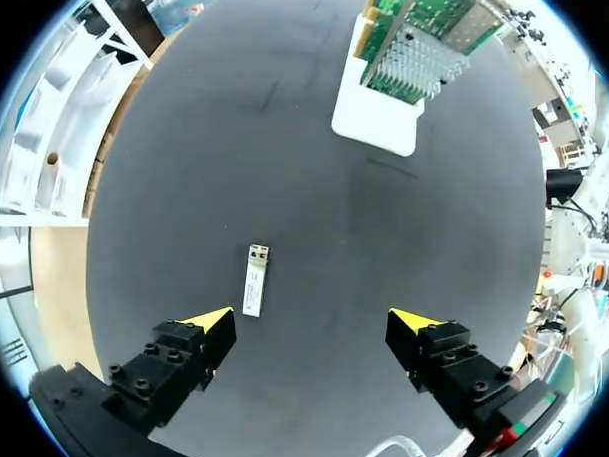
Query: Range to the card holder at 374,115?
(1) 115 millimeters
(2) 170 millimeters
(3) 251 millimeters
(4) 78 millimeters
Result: (2) 170 millimeters
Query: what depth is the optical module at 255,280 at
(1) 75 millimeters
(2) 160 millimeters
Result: (2) 160 millimeters
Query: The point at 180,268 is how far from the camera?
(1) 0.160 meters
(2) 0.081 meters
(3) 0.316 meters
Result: (1) 0.160 meters
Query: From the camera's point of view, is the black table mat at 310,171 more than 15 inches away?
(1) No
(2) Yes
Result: (1) No
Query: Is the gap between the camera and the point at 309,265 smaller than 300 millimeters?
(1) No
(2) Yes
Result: (2) Yes
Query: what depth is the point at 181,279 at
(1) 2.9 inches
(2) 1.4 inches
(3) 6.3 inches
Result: (3) 6.3 inches
